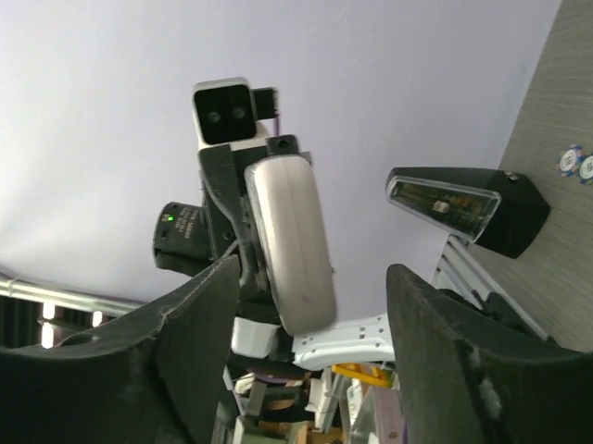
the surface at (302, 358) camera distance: 22 inches
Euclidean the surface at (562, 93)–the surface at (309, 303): 23 inches
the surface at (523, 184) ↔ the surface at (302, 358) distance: 15 inches
